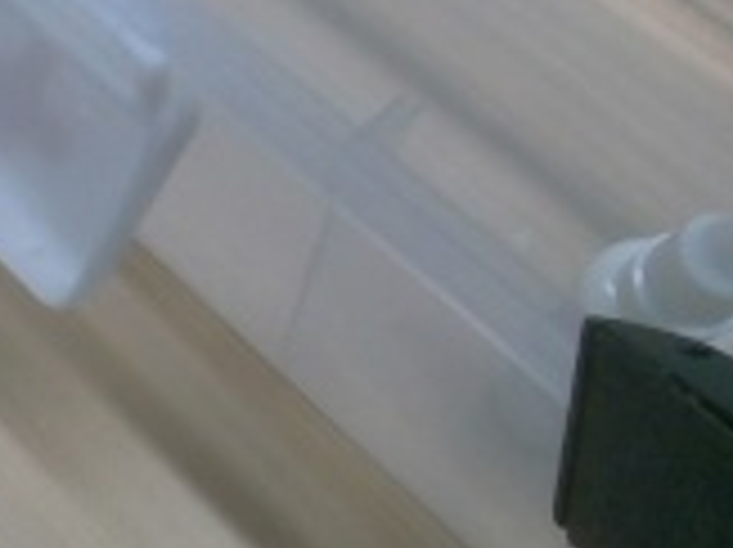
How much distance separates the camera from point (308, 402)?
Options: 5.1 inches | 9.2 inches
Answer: 9.2 inches
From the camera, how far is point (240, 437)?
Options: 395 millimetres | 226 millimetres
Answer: 226 millimetres
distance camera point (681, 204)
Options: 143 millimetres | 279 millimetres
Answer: 279 millimetres
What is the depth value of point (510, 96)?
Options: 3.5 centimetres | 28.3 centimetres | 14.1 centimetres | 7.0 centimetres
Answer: 28.3 centimetres
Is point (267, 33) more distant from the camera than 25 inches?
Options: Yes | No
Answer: No
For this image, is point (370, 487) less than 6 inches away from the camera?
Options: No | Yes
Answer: No
